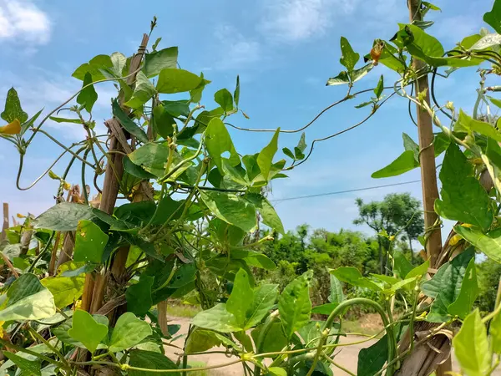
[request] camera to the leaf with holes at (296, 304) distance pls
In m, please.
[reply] 0.808 metres.
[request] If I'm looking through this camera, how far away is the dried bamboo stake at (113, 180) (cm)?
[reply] 101.4 centimetres.
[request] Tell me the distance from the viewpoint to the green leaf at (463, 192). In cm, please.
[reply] 79.4 centimetres.
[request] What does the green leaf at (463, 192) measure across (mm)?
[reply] 67 millimetres.
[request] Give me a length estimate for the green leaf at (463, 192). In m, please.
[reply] 0.124 metres.
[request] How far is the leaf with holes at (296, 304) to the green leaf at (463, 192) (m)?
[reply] 0.277 metres.
